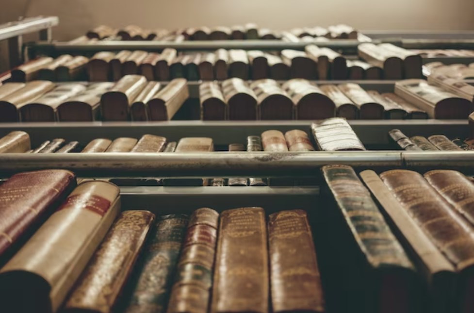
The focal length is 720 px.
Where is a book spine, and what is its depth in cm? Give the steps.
Pixel: (295, 269)
Edges: (286, 210), (300, 310)
Apparent size = √((300 − 286)² + (310 − 210)²) = 101 px
Actual size ≈ 11.6 cm
Distance = focal length × actual size / apparent size = 720 × 11.6 / 101 = 82.7 cm
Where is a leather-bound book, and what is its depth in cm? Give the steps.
Pixel: (49, 103)
Edges: (21, 120), (83, 84)
Apparent size = √((83 − 21)² + (120 − 84)²) = 72 px
Actual size ≈ 12.8 cm
Distance = focal length × actual size / apparent size = 720 × 12.8 / 72 = 128.0 cm
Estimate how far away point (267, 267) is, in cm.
83.2
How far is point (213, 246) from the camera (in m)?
0.883
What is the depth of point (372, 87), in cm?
152.2
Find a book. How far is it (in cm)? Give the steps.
Pixel: (335, 135)
Edges: (311, 127), (365, 147)
Apparent size = √((365 − 311)² + (147 − 127)²) = 58 px
Actual size ≈ 8.5 cm
Distance = focal length × actual size / apparent size = 720 × 8.5 / 58 = 105.5 cm
